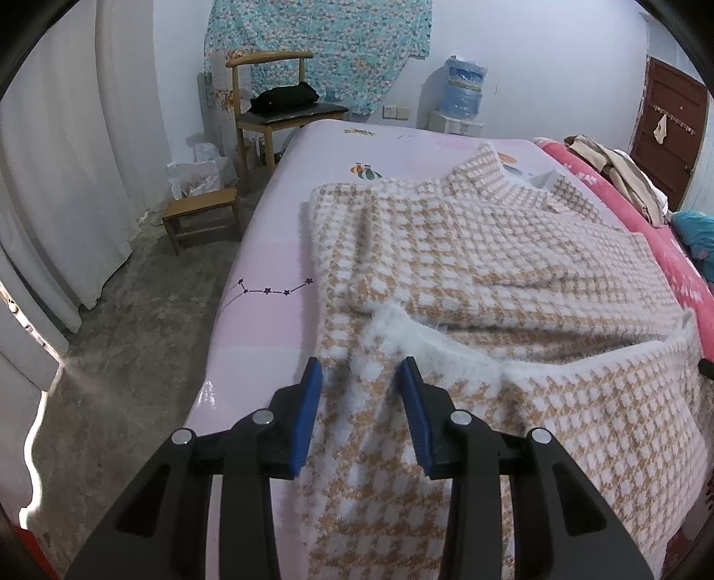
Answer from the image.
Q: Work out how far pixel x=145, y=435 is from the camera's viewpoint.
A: The camera is 48.4 cm from pixel x=145, y=435.
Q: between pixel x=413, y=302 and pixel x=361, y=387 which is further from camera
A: Farther: pixel x=413, y=302
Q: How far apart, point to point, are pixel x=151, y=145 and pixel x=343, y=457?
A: The distance is about 148.4 cm.
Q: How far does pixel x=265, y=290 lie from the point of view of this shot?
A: Estimated at 18.0 cm.
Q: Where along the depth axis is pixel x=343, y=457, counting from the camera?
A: 9.3 cm, roughly.
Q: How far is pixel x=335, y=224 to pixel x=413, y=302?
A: Roughly 9.4 cm.
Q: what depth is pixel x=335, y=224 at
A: Around 19.6 cm.
